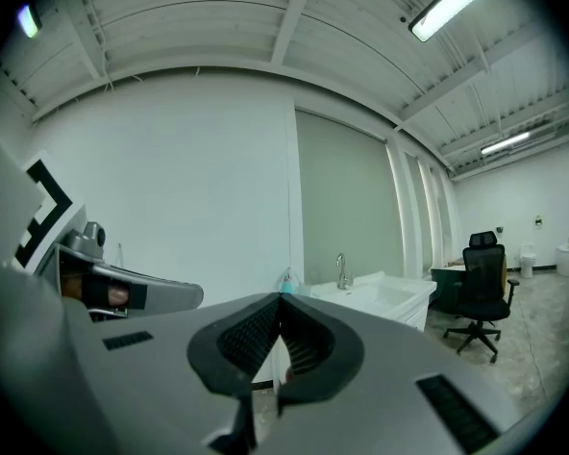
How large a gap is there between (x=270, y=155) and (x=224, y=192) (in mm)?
419

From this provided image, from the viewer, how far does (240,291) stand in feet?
2.611

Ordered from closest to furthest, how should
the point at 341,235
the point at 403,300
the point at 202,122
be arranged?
the point at 403,300 < the point at 202,122 < the point at 341,235

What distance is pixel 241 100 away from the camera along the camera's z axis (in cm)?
94.1

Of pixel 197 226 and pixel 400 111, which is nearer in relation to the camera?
pixel 197 226

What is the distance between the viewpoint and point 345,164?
1.379 m

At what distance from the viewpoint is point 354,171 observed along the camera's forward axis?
140.5 centimetres

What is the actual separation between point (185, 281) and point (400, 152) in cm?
268.9

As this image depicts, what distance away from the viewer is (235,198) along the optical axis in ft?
2.791

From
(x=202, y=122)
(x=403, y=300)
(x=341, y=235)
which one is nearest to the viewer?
(x=403, y=300)

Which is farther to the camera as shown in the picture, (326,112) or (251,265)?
(326,112)

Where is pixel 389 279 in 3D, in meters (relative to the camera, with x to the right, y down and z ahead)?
(0.852, 0.425, 0.994)

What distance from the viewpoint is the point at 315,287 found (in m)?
0.917

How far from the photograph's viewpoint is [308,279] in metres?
1.125

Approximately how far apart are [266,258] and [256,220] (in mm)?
238

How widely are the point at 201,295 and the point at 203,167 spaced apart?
922 mm

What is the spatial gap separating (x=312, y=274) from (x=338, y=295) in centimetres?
31.5

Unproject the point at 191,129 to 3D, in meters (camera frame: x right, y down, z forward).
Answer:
(-0.658, -0.691, 0.803)

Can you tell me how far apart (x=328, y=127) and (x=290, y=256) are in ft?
4.745

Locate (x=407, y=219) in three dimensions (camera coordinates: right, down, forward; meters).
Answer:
(1.553, -0.090, 1.519)

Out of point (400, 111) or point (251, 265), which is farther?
point (400, 111)

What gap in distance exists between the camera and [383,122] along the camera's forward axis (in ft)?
4.953

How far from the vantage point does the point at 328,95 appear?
1235 mm
